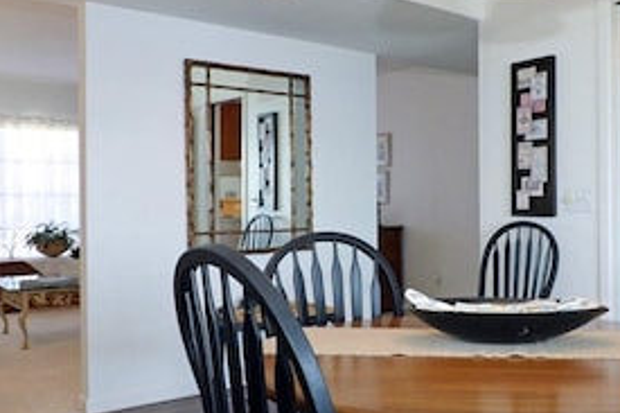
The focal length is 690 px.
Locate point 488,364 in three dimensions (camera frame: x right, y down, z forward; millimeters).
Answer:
(374, 329, 1400)

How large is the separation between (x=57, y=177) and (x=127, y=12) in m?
4.70

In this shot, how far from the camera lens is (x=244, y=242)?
4.50 metres

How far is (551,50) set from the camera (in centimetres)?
348

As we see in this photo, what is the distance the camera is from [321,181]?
185 inches

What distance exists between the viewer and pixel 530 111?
3.58m

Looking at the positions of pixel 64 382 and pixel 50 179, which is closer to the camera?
pixel 64 382

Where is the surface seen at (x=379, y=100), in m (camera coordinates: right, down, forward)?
(0.76, -1.11, 7.25)

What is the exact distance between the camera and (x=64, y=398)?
416cm

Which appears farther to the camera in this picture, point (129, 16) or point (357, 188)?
point (357, 188)

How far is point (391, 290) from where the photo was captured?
2.32 meters

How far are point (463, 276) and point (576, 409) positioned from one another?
16.6 ft

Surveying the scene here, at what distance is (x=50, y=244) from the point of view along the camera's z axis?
23.6ft

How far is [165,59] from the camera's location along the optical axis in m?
4.15

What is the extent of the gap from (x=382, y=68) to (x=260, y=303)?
505cm

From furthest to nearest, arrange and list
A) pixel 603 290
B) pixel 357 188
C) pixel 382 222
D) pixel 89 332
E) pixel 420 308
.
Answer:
pixel 382 222
pixel 357 188
pixel 89 332
pixel 603 290
pixel 420 308

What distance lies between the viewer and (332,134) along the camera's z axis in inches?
187

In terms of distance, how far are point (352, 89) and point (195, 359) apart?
12.4ft

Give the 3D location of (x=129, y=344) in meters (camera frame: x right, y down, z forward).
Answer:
(-0.95, 0.75, 4.01)

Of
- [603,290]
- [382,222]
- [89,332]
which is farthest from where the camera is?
[382,222]

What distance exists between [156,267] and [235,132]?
3.12ft

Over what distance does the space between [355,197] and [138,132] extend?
1504mm

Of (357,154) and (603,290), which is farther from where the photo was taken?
(357,154)
